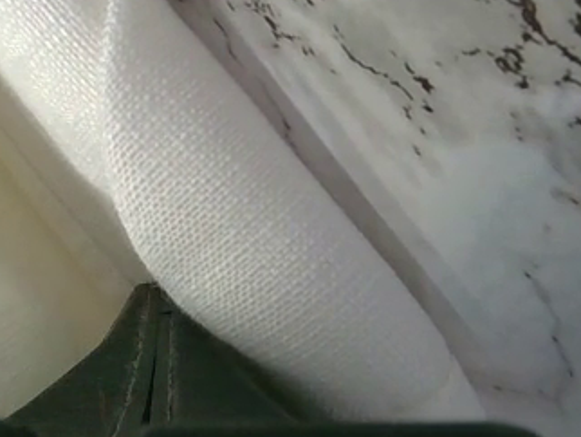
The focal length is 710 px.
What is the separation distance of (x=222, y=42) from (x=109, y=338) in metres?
0.048

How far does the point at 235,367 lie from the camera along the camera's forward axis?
0.100 meters

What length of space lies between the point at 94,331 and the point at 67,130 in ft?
0.166

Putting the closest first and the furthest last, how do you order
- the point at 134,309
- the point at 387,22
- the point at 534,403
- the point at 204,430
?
the point at 204,430
the point at 387,22
the point at 534,403
the point at 134,309

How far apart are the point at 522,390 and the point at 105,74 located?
72 mm

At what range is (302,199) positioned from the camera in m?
0.096

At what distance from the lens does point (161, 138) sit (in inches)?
3.66

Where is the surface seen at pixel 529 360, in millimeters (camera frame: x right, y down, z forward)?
(31, 18, 97)

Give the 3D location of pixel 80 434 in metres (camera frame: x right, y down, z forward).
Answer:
(-0.022, 0.023, 0.073)

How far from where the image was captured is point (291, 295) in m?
0.094

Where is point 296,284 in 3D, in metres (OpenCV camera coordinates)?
(0.001, 0.009, 0.094)

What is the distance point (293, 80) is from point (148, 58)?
2.0cm

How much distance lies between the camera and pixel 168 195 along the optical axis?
0.307 feet

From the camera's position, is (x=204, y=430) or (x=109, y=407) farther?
(x=109, y=407)

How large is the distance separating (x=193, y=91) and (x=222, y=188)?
0.046 ft

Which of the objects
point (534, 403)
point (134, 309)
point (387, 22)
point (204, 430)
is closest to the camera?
point (204, 430)

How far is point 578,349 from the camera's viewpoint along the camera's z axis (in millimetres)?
90

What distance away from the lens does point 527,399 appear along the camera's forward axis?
0.334 feet

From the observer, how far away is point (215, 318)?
99 millimetres

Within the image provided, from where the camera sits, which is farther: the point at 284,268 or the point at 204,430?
the point at 284,268

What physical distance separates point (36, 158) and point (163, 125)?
0.180 feet

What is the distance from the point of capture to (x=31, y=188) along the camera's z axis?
144mm

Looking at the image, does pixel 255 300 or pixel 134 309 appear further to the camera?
pixel 134 309
